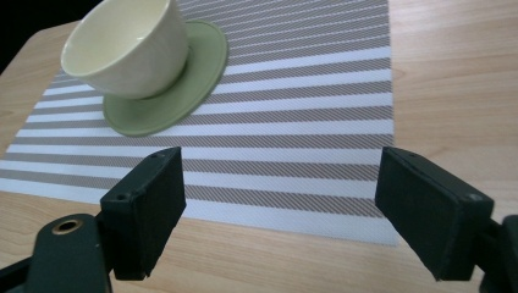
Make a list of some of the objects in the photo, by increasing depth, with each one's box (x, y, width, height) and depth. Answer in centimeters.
striped placemat: [0, 0, 397, 244]; 20.1 cm
green coaster: [103, 21, 125, 116]; 27.2 cm
white ceramic bowl: [61, 0, 127, 99]; 30.3 cm

